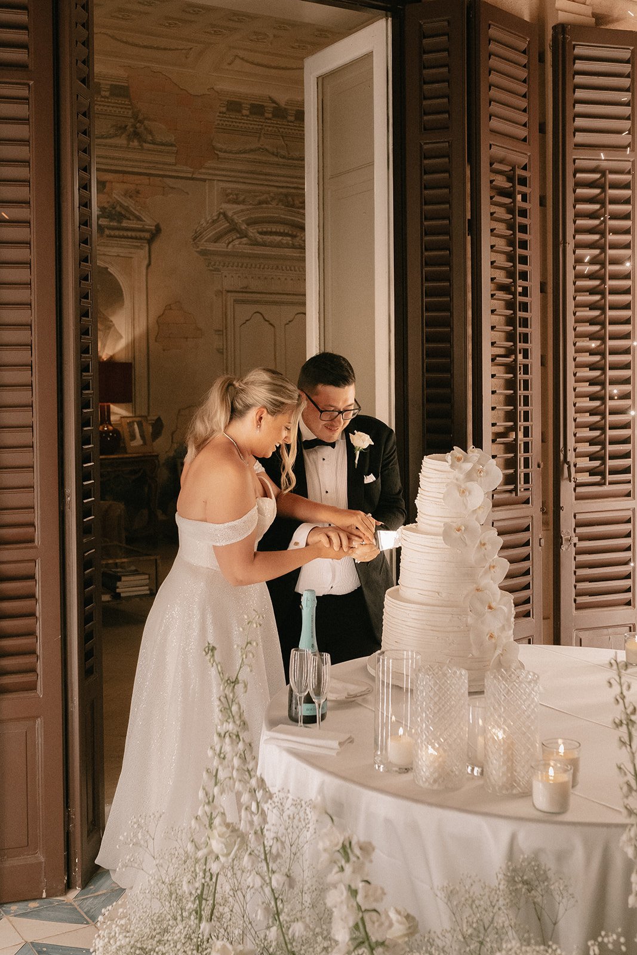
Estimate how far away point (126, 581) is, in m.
7.434
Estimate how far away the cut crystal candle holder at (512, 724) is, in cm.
169.8
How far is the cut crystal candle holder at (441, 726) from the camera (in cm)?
173.0
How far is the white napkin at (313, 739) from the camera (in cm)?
192.7
